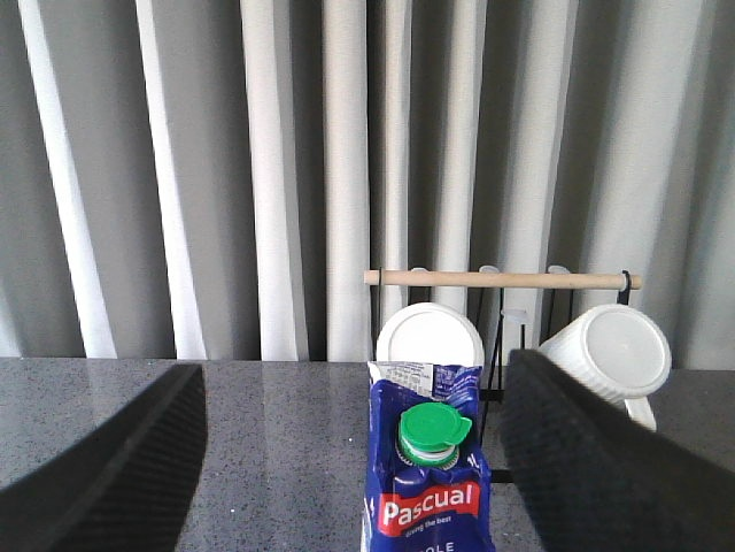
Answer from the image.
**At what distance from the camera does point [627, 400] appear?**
Its depth is about 440 mm.

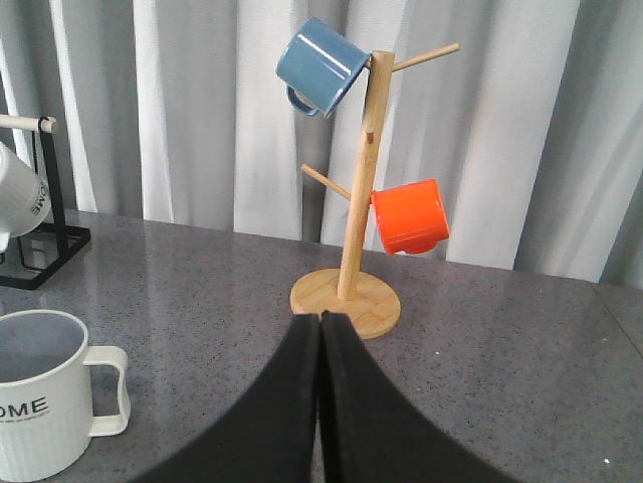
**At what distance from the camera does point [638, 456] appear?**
Its depth is about 431 mm.

